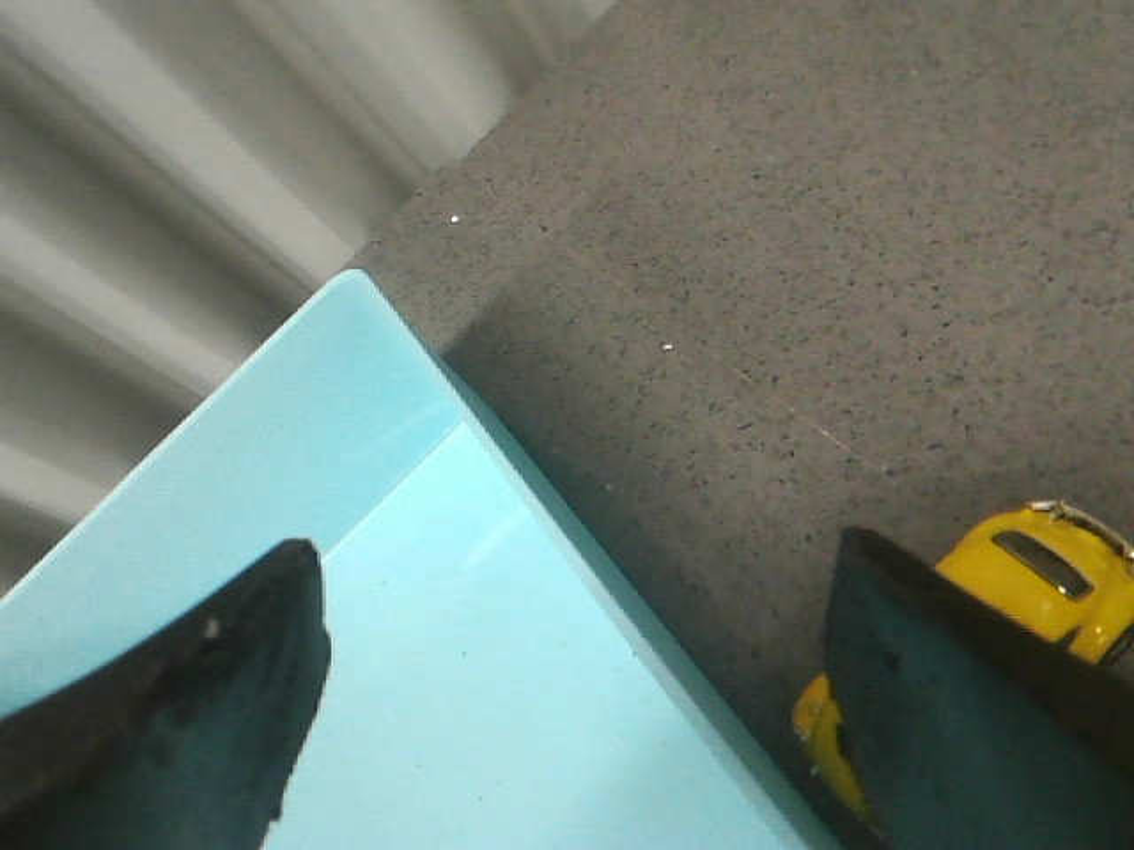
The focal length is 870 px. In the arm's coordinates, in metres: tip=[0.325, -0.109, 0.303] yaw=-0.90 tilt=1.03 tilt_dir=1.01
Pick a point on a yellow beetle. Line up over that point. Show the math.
Yellow beetle: pixel (1040, 562)
Spot straight below the gripper: (756, 764)
Gap right in the picture: about 0.065 m
Gap up in the picture: about 0.057 m
Picture right, in the arm's axes = (cos(yaw), sin(yaw)) = (cos(-0.90), sin(-0.90)) = (0.622, -0.783)
Picture up, in the arm's axes = (-sin(yaw), cos(yaw)) = (0.783, 0.622)
Move = gap right * picture right + gap up * picture up = 0.065 * (0.622, -0.783) + 0.057 * (0.783, 0.622) = (0.085, -0.015) m
Goal = tip + move = (0.325, -0.109) + (0.085, -0.015) = (0.410, -0.124) m
Length of the move = sqrt(0.085^2 + (-0.015)^2) = 0.086 m
Lined up already (within 0.02 m)? 0.086 >= 0.02, so no
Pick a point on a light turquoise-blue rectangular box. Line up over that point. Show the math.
Light turquoise-blue rectangular box: pixel (514, 703)
Spot straight below the gripper: (756, 764)
Gap right in the picture: about -0.112 m
Gap up in the picture: about 0.044 m
Picture right, in the arm's axes = (cos(yaw), sin(yaw)) = (cos(-0.90), sin(-0.90)) = (0.622, -0.783)
Picture up, in the arm's axes = (-sin(yaw), cos(yaw)) = (0.783, 0.622)
Move = gap right * picture right + gap up * picture up = -0.112 * (0.622, -0.783) + 0.044 * (0.783, 0.622) = (-0.035, 0.115) m
Goal = tip + move = (0.325, -0.109) + (-0.035, 0.115) = (0.290, 0.006) m
Length of the move = sqrt((-0.035)^2 + 0.115^2) = 0.120 m
Lined up already (within 0.02 m)? 0.120 >= 0.02, so no
